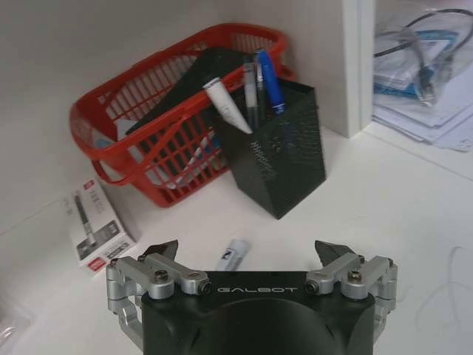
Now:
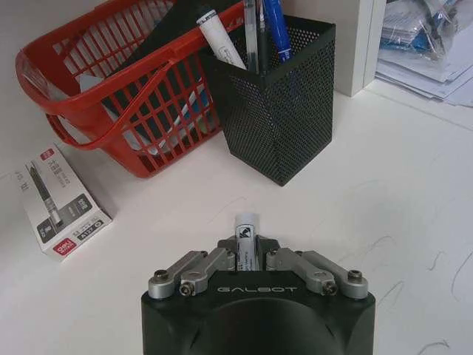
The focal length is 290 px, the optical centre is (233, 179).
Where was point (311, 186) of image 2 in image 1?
[303, 220]
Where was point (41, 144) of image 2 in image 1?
[85, 176]
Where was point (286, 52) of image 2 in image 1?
[279, 106]
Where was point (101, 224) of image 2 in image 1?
[127, 246]
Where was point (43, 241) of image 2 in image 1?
[81, 258]
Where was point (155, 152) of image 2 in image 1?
[173, 187]
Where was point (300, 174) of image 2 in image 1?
[295, 209]
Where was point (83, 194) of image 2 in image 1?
[114, 220]
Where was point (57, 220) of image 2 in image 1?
[92, 241]
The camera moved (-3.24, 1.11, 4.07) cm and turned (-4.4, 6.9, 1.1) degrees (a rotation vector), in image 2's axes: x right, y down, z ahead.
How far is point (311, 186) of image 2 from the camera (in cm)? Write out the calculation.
Match in image 1: (303, 220)
Lens distortion: small
With the camera's turn undone = (303, 220) rotated by (4.4, -6.9, -1.1) degrees = (267, 196)
Shift in x = 267 - 311 = -44 px
Pixels from centre = 267 - 233 = 34 px
Depth = (focal length * move right - pixels from centre * move ahead) / shift = (290 * (-3.24) - 34 * 4.07) / (-44) = (-939.6 - 138.38) / (-44) = -1077.98 / (-44) = 24.5 cm
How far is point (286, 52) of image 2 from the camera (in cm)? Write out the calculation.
Match in image 1: (279, 106)
Lens distortion: small
With the camera's turn undone = (279, 106) rotated by (4.4, -6.9, -1.1) degrees = (243, 82)
Shift in x = 243 - 286 = -43 px
Pixels from centre = 243 - 233 = 10 px
Depth = (focal length * move right - pixels from centre * move ahead) / shift = (290 * (-3.24) - 10 * 4.07) / (-43) = (-939.6 - 40.7) / (-43) = -980.3 / (-43) = 22.8 cm
